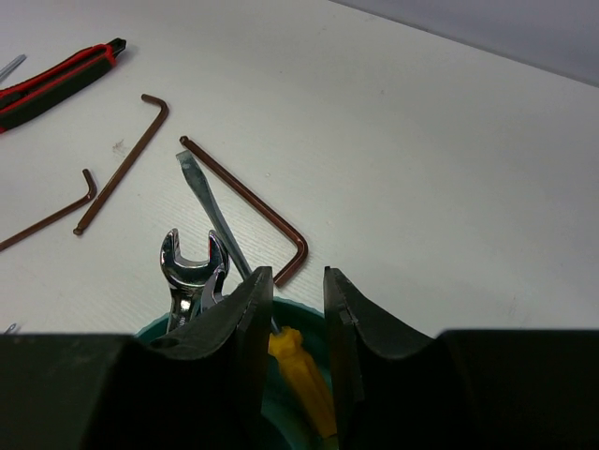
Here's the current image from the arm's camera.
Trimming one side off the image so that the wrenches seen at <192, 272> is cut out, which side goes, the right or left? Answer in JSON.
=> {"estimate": "left"}
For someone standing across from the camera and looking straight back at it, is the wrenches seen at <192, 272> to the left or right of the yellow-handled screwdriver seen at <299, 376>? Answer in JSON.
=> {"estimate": "right"}
